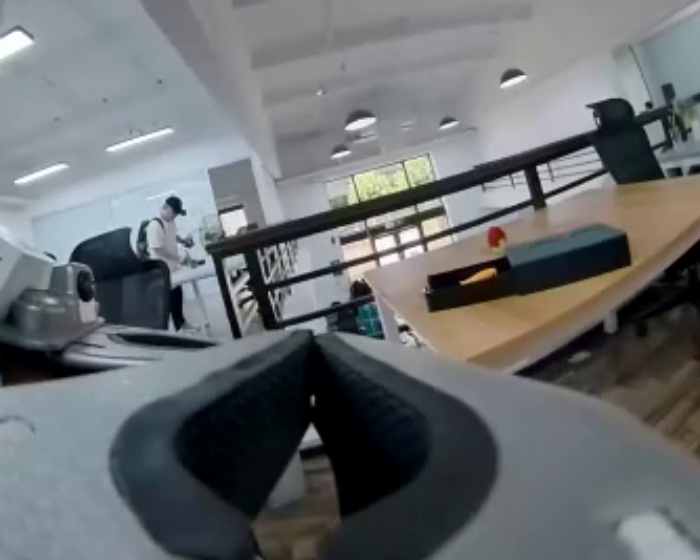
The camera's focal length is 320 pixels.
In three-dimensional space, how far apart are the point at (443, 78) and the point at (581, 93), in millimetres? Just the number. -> 2960
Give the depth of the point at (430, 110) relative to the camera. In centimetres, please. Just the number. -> 684.2
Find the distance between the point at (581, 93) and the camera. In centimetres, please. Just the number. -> 427.8
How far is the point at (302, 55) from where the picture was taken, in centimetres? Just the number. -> 402.9
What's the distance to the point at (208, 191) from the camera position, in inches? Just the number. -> 202.0
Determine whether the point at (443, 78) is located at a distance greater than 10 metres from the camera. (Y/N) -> N.
